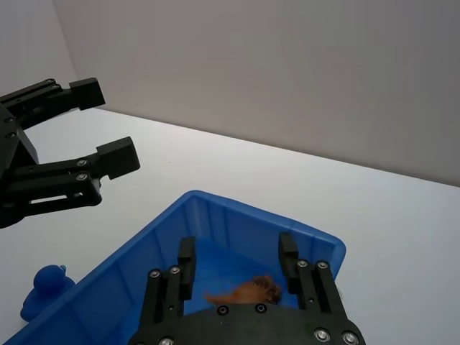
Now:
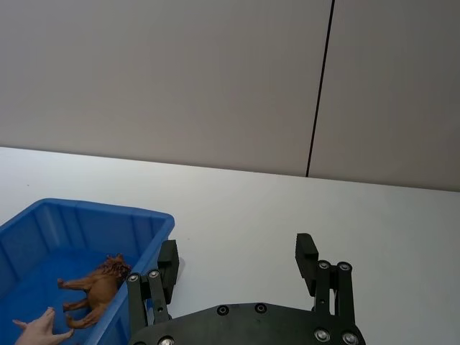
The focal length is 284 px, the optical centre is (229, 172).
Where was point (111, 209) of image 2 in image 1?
[265, 216]
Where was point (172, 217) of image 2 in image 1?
[343, 244]
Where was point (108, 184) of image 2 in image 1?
[245, 171]
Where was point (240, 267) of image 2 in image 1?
[422, 324]
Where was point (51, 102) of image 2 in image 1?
[196, 77]
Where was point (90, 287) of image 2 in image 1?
hidden
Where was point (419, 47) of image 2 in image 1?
out of view
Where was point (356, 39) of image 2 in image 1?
out of view
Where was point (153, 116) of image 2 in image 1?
[302, 98]
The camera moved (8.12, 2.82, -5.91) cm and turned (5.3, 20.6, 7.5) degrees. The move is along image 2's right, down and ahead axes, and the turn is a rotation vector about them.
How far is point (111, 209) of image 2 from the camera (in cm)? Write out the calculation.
Same point in image 1: (265, 216)
Lens distortion: small
Corrected for the turn = (265, 216) rotated by (-5.3, -20.6, -7.5) degrees = (169, 246)
Disparity in x = 169 - 111 = 58 px
Pixels from centre = 169 - 229 = -60 px
Depth = (focal length * move right - pixels from centre * move ahead) / disparity = (284 * 8.12 - (-60) * (-5.91)) / 58 = (2306.08 - 354.6) / 58 = 1951.48 / 58 = 33.6 cm
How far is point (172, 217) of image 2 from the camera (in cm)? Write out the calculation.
Same point in image 1: (343, 244)
Lens distortion: small
Corrected for the turn = (343, 244) rotated by (-5.3, -20.6, -7.5) degrees = (246, 258)
Disparity in x = 246 - 172 = 74 px
Pixels from centre = 246 - 229 = 17 px
Depth = (focal length * move right - pixels from centre * move ahead) / disparity = (284 * 8.12 - 17 * (-5.91)) / 74 = (2306.08 - (-100.47)) / 74 = 2406.55 / 74 = 32.5 cm
